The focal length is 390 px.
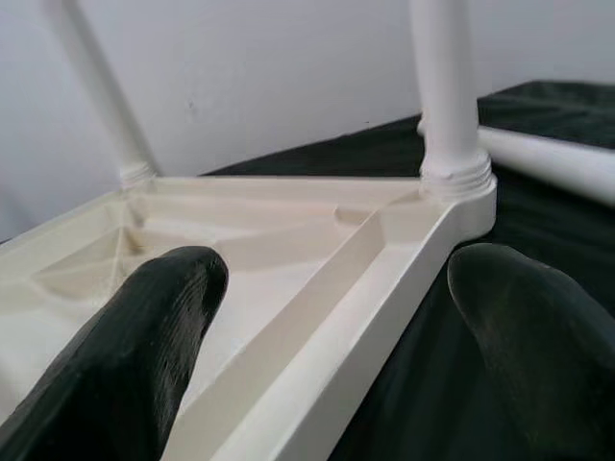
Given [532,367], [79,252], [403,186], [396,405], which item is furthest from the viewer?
[79,252]

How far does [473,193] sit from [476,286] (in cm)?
22.4

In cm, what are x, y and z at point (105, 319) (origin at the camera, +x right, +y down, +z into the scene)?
(-3.3, 1.5, 6.3)

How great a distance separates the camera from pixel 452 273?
9.9cm

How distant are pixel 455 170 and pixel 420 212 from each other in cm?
4.1

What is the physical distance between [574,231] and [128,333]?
295mm

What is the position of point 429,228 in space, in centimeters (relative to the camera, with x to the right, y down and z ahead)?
(9.1, 0.2, 29.5)

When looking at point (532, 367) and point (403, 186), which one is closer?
point (532, 367)

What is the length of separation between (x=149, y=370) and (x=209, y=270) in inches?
1.23

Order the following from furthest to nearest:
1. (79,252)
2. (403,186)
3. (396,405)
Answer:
1. (79,252)
2. (403,186)
3. (396,405)

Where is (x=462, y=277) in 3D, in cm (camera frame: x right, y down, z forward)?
(3.7, 1.3, 9.4)

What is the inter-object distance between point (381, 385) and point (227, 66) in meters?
0.53

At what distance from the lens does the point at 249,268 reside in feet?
1.04

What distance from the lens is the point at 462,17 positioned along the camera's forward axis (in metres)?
0.26

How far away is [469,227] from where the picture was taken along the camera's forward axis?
299mm

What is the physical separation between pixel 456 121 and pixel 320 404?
8.56 inches

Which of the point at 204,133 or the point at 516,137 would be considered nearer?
the point at 516,137

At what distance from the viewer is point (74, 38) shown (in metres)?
0.54

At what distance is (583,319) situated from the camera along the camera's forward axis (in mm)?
63

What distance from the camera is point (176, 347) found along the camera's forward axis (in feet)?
0.23

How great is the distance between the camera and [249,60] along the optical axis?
0.59m

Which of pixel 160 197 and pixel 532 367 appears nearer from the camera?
pixel 532 367

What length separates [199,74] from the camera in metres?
0.59
